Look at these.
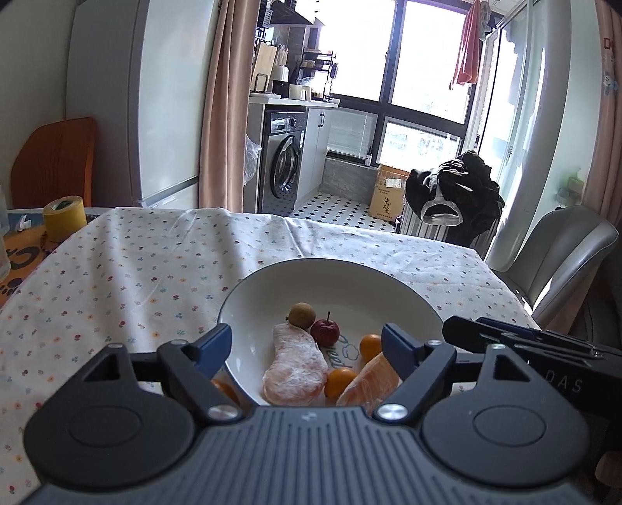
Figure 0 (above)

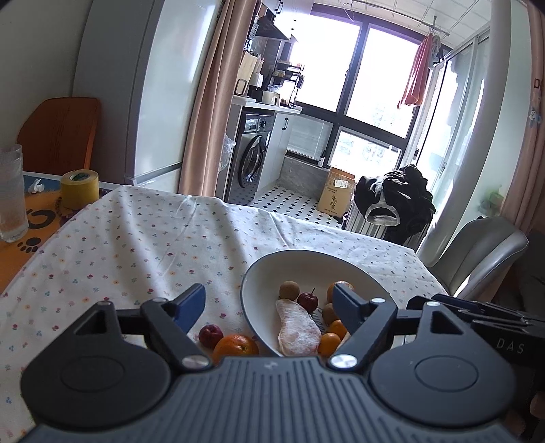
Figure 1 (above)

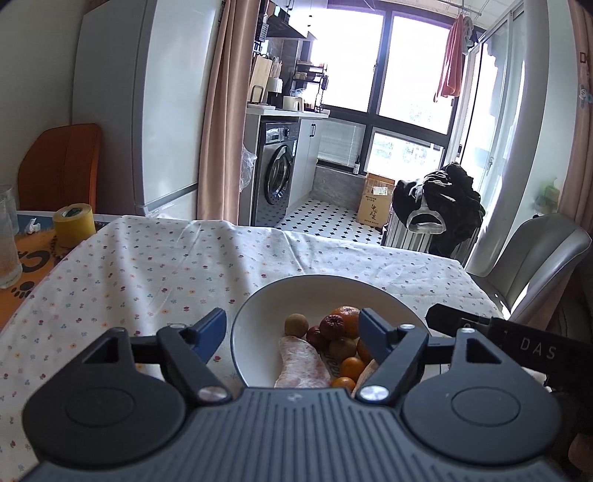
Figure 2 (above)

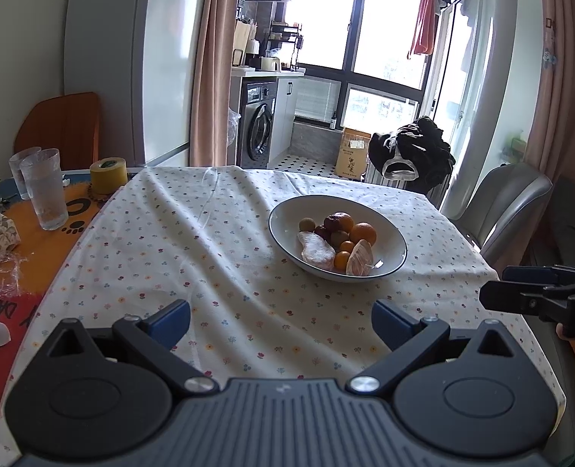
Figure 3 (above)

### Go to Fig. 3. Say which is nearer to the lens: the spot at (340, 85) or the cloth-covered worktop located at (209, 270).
The cloth-covered worktop located at (209, 270)

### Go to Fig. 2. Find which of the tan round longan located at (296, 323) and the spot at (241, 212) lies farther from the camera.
The spot at (241, 212)

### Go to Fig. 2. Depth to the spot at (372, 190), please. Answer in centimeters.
234.1 cm

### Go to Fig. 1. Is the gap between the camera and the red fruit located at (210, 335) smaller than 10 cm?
No

